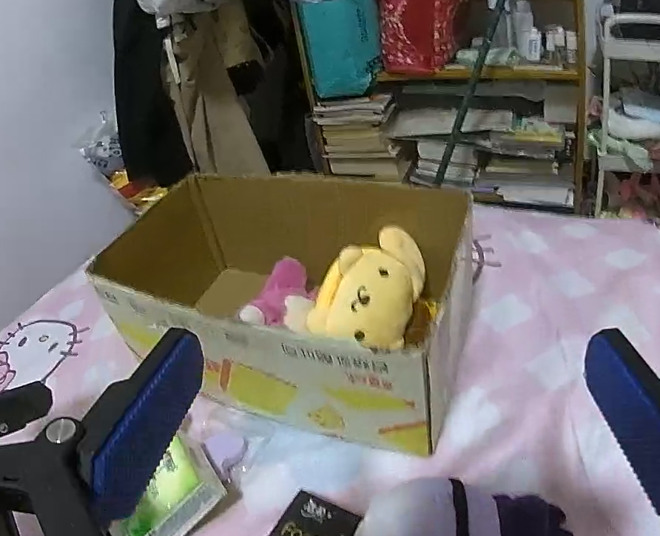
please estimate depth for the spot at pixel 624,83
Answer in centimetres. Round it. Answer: It's 84 cm away.
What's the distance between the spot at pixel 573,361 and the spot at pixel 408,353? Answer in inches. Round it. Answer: Around 6 in, point to point.
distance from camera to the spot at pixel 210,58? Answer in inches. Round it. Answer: 42 in from the camera.
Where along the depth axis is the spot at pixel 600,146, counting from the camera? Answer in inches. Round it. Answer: 30 in.
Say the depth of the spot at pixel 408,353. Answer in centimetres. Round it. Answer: About 20 cm from the camera.
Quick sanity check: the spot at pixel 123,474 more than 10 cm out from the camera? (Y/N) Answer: N
